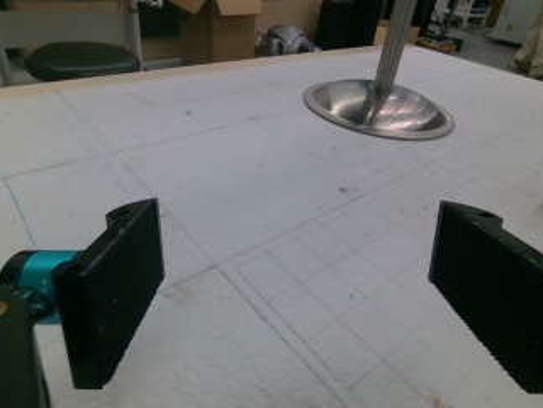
how much further is the surface at <12, 45> than the surface at <406, 308> from the cam
Measure in centimetres. No need to be exact. Don't use digits.
=> one hundred thirty-five centimetres
Who's farther from the camera here, the surface at <235, 38> or the surface at <75, 274>?
=> the surface at <235, 38>
Length of the straight line joining the surface at <12, 45> and the surface at <250, 155>, in centimetres? No need to be exact. Don't use digits.
=> one hundred seventy-seven centimetres
Between the surface at <4, 232> and the surface at <82, 34>, which is nearer the lens?
=> the surface at <4, 232>
Say how far the surface at <235, 38> is from the surface at <4, 232>. Measure in centimetres. No need to be exact. Don't use digits.
=> two hundred twenty centimetres
What's the distance to the surface at <250, 155> from the camera position, in centimetres? No need to be exact. Don't use digits.
=> twenty-six centimetres
Tell me how far it is between the surface at <406, 308> and the surface at <75, 274>. Measure in centimetres. No need to be exact. Don't use digits.
=> fourteen centimetres
